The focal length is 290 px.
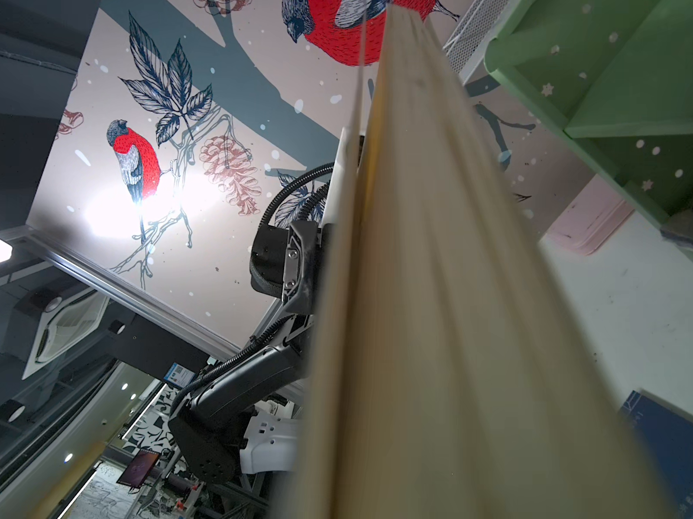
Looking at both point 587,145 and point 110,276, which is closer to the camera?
point 587,145

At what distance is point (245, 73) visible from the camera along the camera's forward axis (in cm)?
57.8

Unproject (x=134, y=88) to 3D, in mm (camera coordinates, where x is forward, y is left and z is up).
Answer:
(590, 426, 322)

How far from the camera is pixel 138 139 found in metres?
0.62

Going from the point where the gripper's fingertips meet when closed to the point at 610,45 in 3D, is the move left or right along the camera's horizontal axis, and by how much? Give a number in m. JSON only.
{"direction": "right", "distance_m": 0.199}

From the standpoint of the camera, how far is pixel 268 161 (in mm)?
629

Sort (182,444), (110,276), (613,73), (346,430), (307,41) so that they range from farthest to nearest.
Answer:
(110,276) > (307,41) > (182,444) > (613,73) > (346,430)

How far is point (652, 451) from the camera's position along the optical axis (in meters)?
0.28

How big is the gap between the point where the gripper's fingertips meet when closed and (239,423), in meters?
0.39

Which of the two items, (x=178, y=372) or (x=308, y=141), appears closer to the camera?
(x=308, y=141)

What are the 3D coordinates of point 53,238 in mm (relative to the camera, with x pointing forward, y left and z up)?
(689, 679, 47)

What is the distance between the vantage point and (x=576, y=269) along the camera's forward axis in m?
0.48

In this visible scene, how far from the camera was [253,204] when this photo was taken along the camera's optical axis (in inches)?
25.88

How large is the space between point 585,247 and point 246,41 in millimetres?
695

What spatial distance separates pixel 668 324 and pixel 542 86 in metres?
0.32

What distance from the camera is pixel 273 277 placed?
0.31 m

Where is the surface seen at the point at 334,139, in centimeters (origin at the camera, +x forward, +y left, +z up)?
(61.1, 2.5, 23.5)

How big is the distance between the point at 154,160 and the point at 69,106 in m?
0.18

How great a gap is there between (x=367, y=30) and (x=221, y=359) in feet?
2.48

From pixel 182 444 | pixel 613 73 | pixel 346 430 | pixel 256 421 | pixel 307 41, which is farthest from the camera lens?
pixel 307 41

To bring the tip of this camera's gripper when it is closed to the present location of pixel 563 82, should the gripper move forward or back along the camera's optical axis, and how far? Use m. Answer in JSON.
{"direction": "forward", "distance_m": 0.128}

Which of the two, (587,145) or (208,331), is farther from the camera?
(208,331)

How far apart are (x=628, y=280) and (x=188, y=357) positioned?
39.44 inches

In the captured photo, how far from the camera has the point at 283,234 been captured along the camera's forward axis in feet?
1.04

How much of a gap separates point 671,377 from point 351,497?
427 mm

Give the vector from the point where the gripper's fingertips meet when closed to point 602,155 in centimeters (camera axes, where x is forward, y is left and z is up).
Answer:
(13.7, -20.7, 12.8)

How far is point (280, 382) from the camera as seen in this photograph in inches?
13.81
